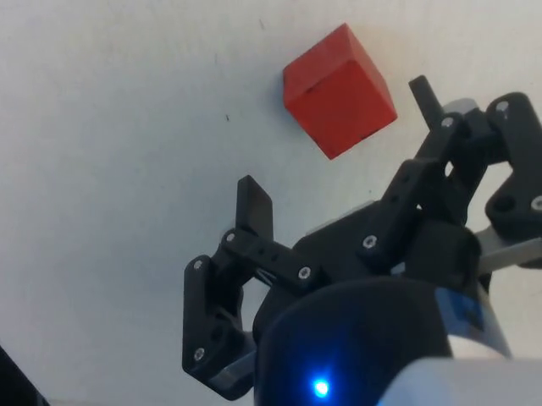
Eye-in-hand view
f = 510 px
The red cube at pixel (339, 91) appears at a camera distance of 0.294 m.
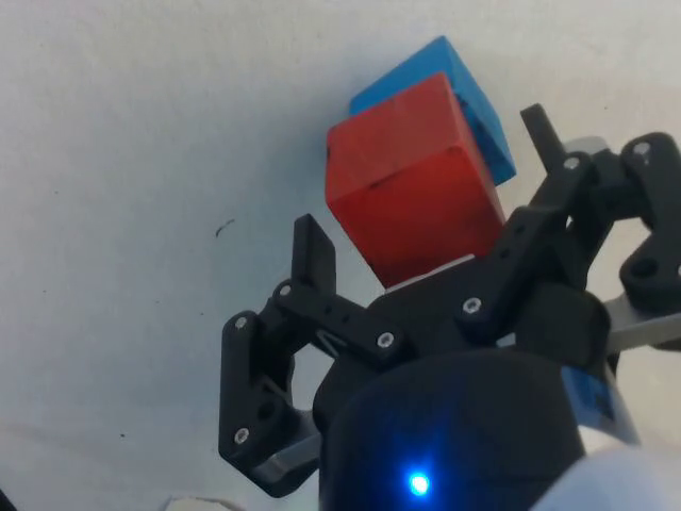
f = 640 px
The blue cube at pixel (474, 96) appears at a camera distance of 0.266 m.
